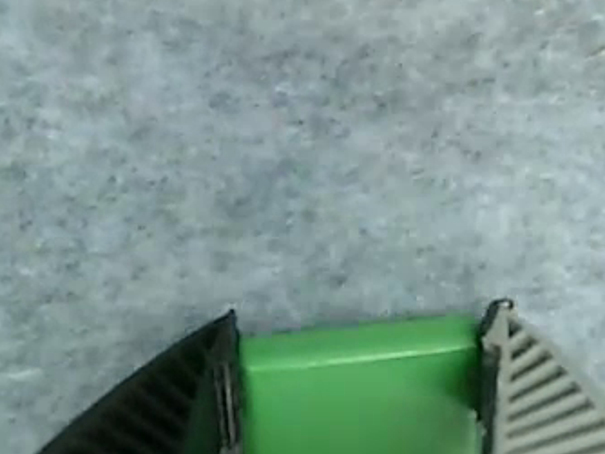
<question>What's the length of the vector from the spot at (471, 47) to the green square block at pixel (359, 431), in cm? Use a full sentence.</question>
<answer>Measured point to point, the spot at (471, 47) and the green square block at pixel (359, 431) are 6.0 cm apart.</answer>
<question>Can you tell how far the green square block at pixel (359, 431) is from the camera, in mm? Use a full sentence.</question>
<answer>The z-distance from the camera to the green square block at pixel (359, 431) is 126 mm.</answer>
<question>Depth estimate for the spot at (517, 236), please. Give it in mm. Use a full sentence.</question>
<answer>The estimated depth of the spot at (517, 236) from the camera is 123 mm.</answer>
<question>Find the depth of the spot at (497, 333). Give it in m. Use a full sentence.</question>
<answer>The camera is separated from the spot at (497, 333) by 0.116 m.</answer>
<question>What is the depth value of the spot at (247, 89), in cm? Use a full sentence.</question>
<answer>The range from the camera to the spot at (247, 89) is 11.3 cm.</answer>
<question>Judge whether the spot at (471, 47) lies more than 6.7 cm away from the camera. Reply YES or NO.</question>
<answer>YES</answer>
